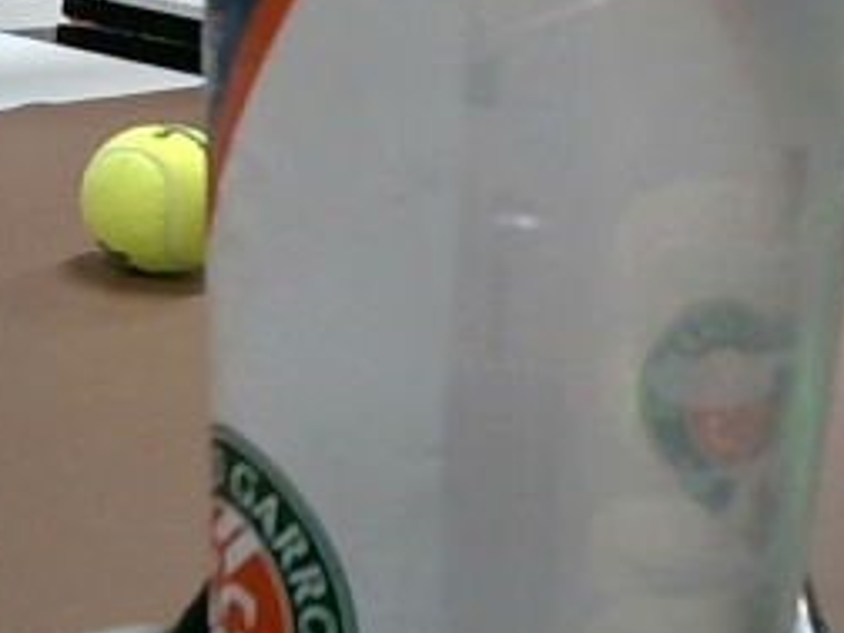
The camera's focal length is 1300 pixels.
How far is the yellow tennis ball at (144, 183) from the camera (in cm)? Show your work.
Physical span ≈ 6.5 cm
Edges: (144, 125), (144, 272)
Apparent span = 272 − 125 = 147 px
Distance = focal length × physical span / apparent span = 1300 × 6.5 / 147 = 57.5 cm
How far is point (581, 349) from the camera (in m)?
0.099
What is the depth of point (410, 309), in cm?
9.9
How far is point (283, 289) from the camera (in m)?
0.103
